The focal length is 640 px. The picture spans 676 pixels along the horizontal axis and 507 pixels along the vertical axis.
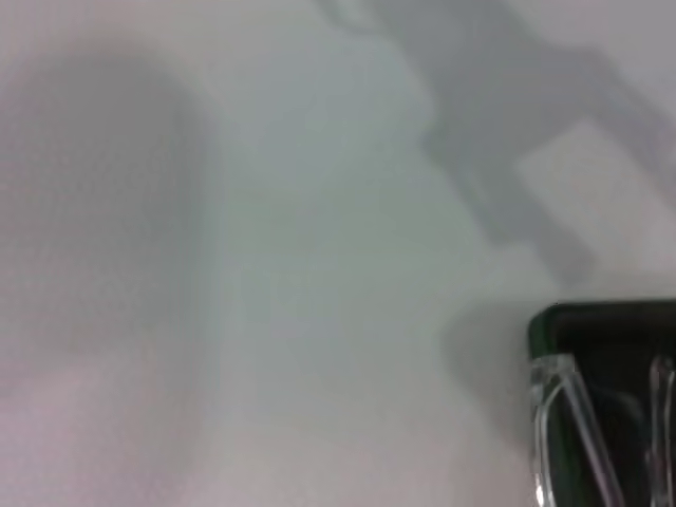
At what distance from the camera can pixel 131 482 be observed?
20.1 centimetres

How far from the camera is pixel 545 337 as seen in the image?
0.725ft

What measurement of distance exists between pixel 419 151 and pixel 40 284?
14.6cm

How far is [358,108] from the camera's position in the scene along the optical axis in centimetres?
25.5

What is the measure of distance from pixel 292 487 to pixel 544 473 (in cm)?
8.3

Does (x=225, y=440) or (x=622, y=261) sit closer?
(x=225, y=440)

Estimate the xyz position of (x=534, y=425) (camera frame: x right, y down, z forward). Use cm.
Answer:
(6.5, 5.8, 22.0)

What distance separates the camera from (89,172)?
232 millimetres

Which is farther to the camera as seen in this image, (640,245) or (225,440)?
(640,245)

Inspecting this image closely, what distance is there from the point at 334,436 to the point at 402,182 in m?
0.10

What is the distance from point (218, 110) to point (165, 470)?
0.431 ft

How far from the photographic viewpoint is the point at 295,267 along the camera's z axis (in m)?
0.23

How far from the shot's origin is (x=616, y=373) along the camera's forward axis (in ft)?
0.73

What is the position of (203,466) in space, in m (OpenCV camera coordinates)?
(-0.045, 0.067, 0.205)

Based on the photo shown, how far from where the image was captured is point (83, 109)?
0.24 metres

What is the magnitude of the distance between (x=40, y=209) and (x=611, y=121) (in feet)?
0.74

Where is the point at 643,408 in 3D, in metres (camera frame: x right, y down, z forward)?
(0.102, 0.052, 0.220)

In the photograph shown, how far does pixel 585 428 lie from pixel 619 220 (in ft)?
0.29

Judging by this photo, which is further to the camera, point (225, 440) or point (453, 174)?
point (453, 174)

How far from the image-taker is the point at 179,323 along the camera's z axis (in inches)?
8.59

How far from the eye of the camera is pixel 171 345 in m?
0.22
